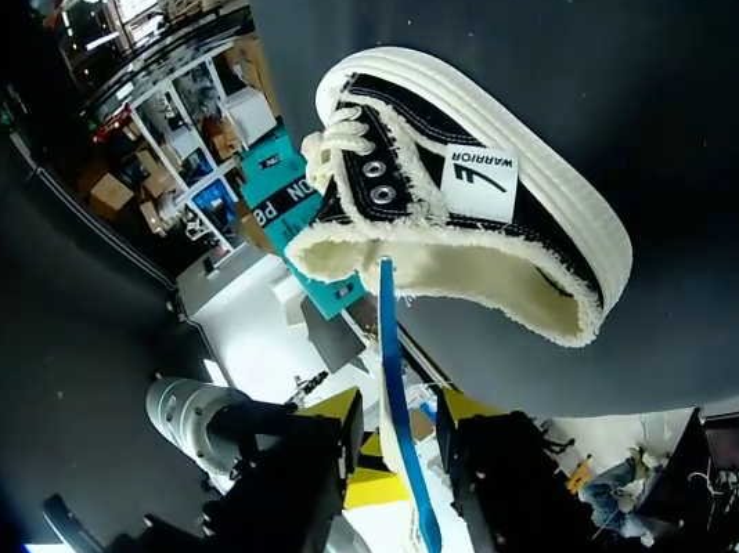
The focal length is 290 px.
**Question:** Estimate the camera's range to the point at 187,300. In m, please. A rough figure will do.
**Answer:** 3.55 m

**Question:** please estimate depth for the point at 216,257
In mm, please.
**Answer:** 3755 mm

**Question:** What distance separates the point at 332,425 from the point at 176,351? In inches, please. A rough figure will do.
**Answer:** 168 in

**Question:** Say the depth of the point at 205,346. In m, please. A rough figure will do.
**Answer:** 3.41 m

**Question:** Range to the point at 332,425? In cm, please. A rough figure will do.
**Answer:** 8 cm

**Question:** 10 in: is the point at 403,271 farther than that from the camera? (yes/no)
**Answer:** no

